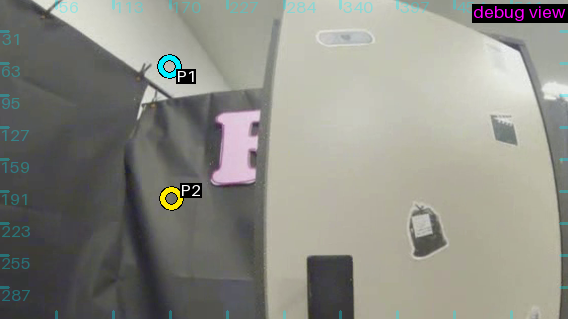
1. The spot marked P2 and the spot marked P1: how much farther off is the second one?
0.97 m.
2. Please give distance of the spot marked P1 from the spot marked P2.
I'd say 1.38 m.
